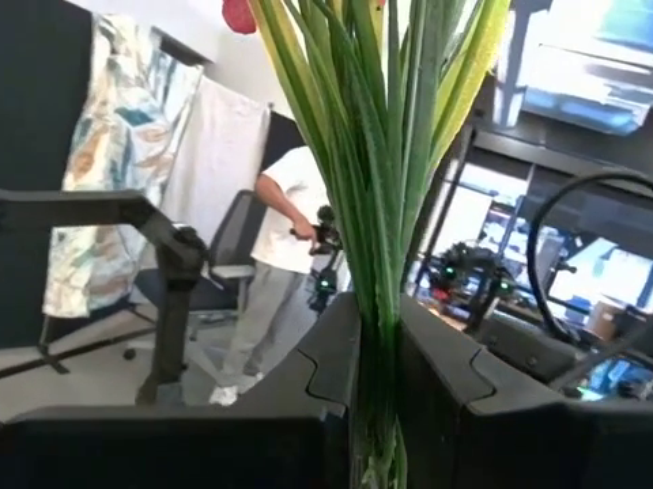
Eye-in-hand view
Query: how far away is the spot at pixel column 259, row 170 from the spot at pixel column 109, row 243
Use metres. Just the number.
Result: 1.3
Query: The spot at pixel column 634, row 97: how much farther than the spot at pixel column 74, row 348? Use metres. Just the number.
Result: 0.9
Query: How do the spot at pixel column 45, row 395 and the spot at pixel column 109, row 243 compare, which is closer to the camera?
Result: spot at pixel column 45, row 395
